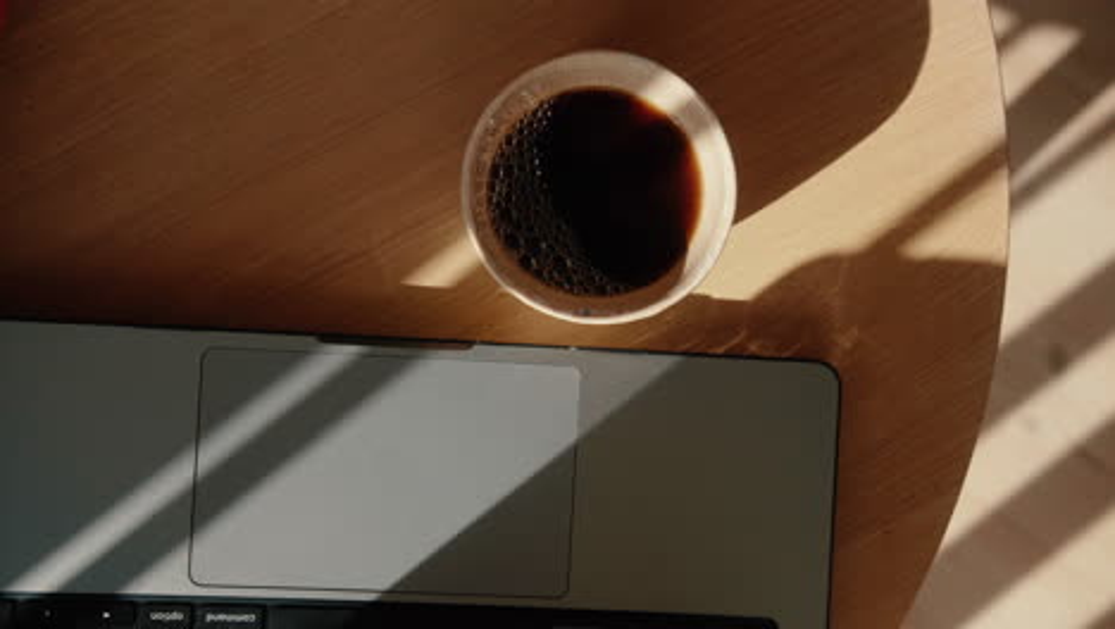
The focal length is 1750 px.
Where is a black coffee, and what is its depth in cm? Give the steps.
Location: (594, 191)
Edges: (491, 170), (696, 213)
Size in the image = √((696 - 491)² + (213 - 170)²) = 209 px
Real size ≈ 6.7 cm
Distance from the camera = focal length × real size / size in the image = 1750 × 6.7 / 209 = 56.1 cm
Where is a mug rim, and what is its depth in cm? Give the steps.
Location: (718, 218)
Edges: (468, 144), (725, 237)
Size in the image = √((725 - 468)² + (237 - 144)²) = 273 px
Real size ≈ 8.5 cm
Distance from the camera = focal length × real size / size in the image = 1750 × 8.5 / 273 = 54.5 cm
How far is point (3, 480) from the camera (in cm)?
56.9
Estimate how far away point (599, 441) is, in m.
0.579
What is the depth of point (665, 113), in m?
0.552
